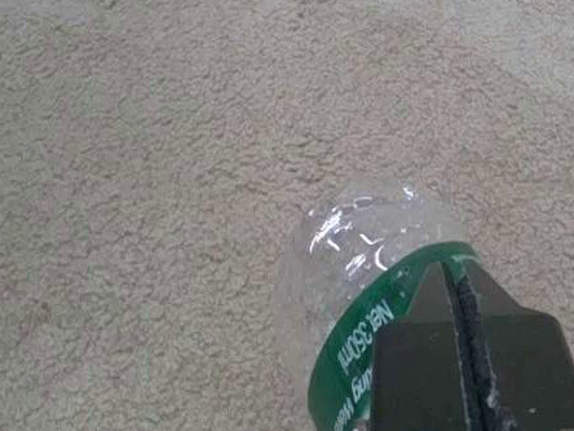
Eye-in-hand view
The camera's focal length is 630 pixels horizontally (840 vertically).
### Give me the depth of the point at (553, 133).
266 millimeters

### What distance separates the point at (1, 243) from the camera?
275 millimeters

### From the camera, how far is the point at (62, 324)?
248 millimeters

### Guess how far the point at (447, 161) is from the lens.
266 millimeters

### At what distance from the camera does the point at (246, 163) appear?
283 millimeters

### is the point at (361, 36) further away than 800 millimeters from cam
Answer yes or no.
no

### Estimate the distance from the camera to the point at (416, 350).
112 millimeters

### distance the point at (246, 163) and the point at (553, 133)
136 millimeters

